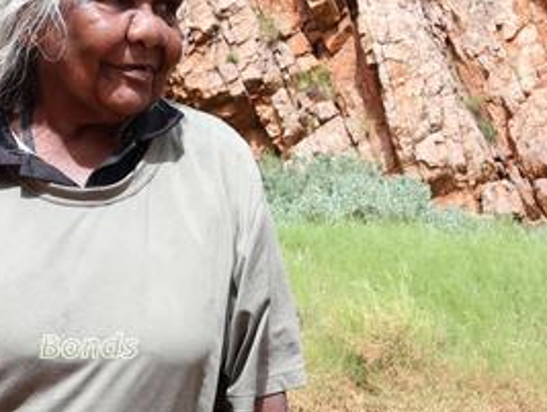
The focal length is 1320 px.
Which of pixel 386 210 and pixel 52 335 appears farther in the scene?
pixel 386 210

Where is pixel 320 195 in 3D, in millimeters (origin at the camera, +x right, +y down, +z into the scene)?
(698, -147, 19873)

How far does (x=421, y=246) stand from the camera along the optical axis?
1253 centimetres

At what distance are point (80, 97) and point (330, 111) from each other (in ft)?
68.9

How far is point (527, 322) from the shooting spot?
1095 cm

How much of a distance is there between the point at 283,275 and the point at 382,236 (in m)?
11.1

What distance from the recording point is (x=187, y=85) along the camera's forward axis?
2332 cm

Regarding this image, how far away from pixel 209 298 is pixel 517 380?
8489 millimetres

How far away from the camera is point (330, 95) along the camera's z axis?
23044mm

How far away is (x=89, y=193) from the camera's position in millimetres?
1867

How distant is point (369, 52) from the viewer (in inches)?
896

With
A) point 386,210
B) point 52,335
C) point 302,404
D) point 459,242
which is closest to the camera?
point 52,335

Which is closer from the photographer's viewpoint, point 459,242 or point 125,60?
point 125,60

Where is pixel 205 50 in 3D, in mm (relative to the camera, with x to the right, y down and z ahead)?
(-1193, -2721, 23430)

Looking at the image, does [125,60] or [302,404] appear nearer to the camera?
[125,60]

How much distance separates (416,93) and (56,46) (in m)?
20.6

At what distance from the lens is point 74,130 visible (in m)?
2.02

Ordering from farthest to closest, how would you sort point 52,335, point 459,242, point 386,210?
point 386,210, point 459,242, point 52,335

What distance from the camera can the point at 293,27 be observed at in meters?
23.5

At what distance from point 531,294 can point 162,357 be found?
997 cm

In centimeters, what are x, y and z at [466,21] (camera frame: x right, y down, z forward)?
(323, -308, 2279)

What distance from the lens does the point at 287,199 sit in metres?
20.5

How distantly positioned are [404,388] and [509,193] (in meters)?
12.2
